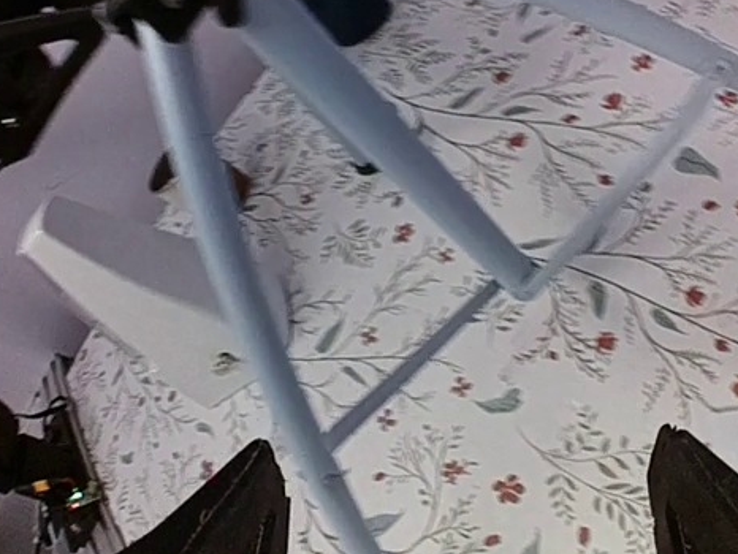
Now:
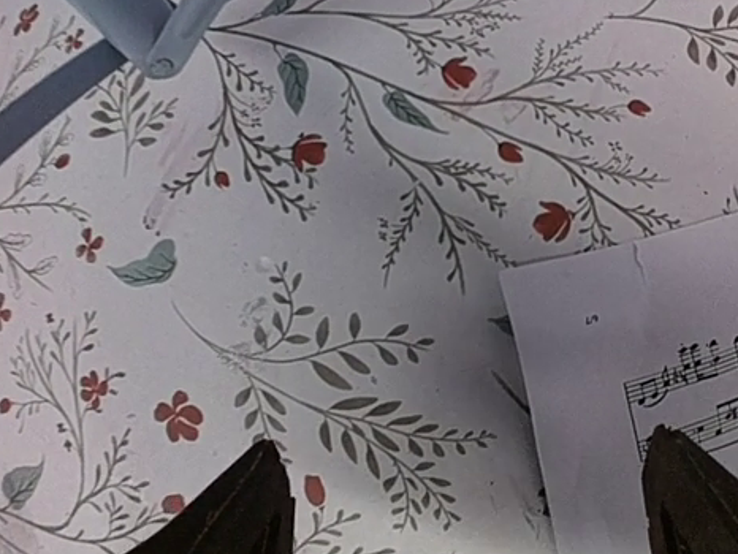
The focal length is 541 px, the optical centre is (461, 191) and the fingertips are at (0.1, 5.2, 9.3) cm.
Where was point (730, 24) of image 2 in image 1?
out of view
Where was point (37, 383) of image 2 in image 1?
[408, 464]
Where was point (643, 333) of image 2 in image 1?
out of view
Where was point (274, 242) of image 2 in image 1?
[582, 394]
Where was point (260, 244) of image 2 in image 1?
[573, 394]
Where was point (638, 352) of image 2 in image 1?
out of view
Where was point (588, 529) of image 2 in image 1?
out of view
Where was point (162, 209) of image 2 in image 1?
[512, 370]
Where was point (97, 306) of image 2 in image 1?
[463, 423]
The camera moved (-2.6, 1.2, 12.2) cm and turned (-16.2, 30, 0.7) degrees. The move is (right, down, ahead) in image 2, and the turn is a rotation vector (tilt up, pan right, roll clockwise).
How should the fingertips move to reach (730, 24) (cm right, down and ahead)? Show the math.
Same point in image 1: out of view, so can't triangulate
Estimated depth ≈ 17.3 cm
Right of the camera ≈ 9.8 cm
Down from the camera ≈ -6.1 cm
From the fingertips = (right, down, depth) − fingertips = (9.8, -6.1, 17.3) − (0.1, 5.2, 9.3) = (9.7, -11.3, 8.0) cm
Between the fingers? no
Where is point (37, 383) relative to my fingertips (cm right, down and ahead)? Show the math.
Same point in image 1: (408, 464)
Lens distortion: too large to triangulate
Estimated depth ≈ 14.3 cm
Right of the camera ≈ -15.2 cm
Down from the camera ≈ 6.9 cm
From the fingertips = (right, down, depth) − fingertips = (-15.2, 6.9, 14.3) − (0.1, 5.2, 9.3) = (-15.3, 1.7, 5.0) cm
Between the fingers? no
